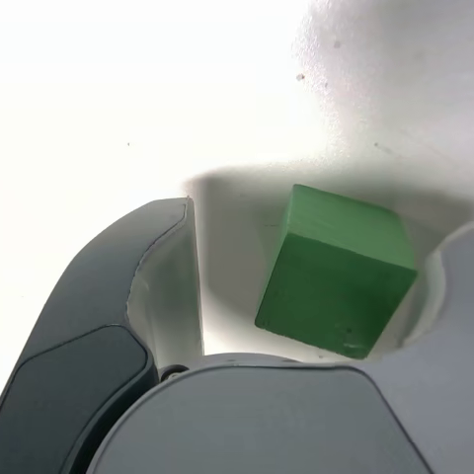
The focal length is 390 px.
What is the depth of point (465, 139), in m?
0.12
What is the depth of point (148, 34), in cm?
13.4
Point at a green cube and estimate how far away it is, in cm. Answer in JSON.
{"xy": [343, 274], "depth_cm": 11.7}
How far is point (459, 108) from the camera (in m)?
0.12
